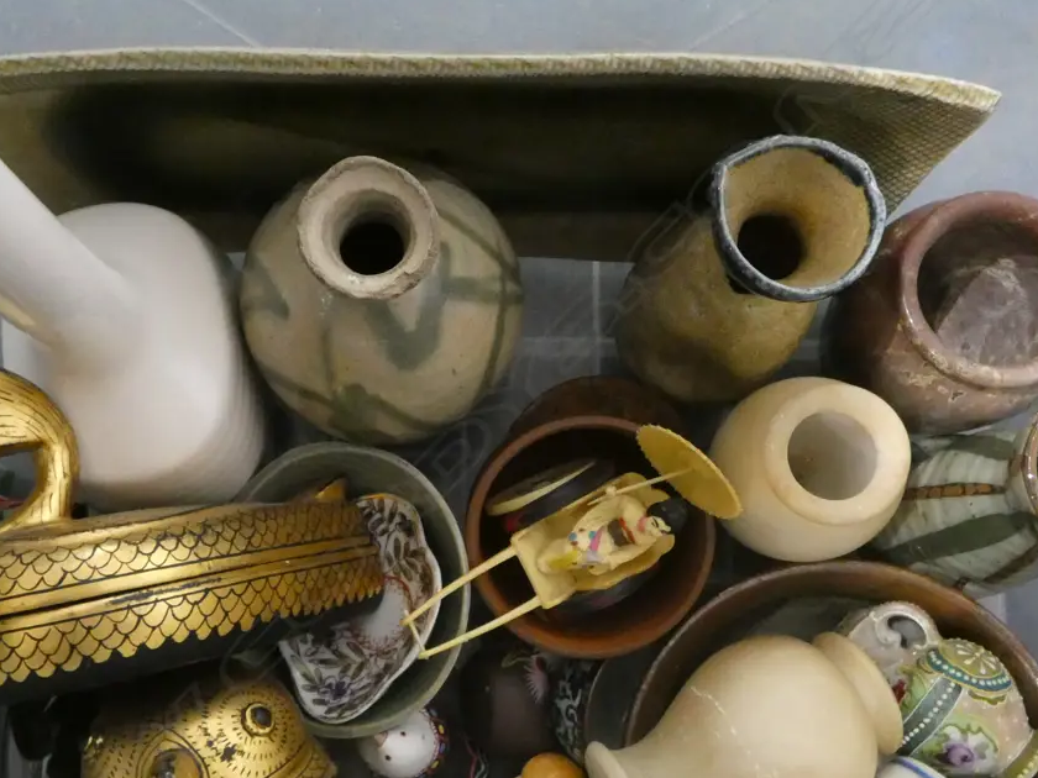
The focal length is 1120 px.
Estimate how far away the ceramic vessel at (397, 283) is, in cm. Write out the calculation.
Edge pixels: (378, 157), (378, 446)
True span ≈ 13.3 cm
Apparent span = 446 − 157 = 289 px
Depth = focal length × true span / apparent span = 1120 × 13.3 / 289 = 51.5 cm
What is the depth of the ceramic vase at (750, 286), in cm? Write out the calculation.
Edge pixels: (845, 151), (647, 383)
True span ≈ 14.1 cm
Apparent span = √((845 − 647)² + (383 − 151)²) = 305 px
Depth = focal length × true span / apparent span = 1120 × 14.1 / 305 = 51.8 cm
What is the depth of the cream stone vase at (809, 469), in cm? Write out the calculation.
Edge pixels: (709, 455), (911, 455)
True span ≈ 10.4 cm
Apparent span = 911 − 709 = 202 px
Depth = focal length × true span / apparent span = 1120 × 10.4 / 202 = 57.7 cm
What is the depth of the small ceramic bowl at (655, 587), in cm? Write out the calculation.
Edge pixels: (464, 537), (716, 537)
True span ≈ 12.1 cm
Apparent span = 716 − 464 = 252 px
Depth = focal length × true span / apparent span = 1120 × 12.1 / 252 = 53.8 cm
